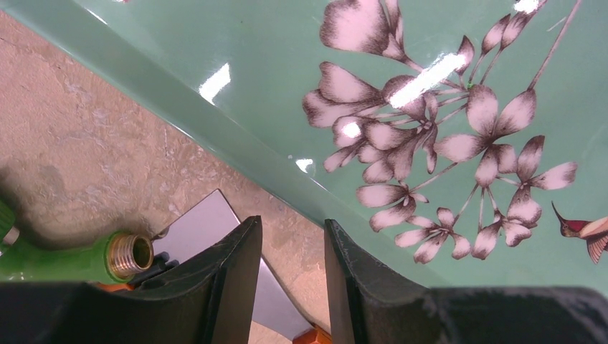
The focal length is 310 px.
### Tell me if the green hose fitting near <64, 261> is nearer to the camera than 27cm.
Yep

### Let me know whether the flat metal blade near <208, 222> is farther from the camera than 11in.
Nope

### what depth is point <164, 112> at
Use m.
0.134

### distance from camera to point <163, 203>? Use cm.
16.2

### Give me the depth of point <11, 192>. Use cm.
15.2

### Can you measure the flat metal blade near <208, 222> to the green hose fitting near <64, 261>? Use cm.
7.2

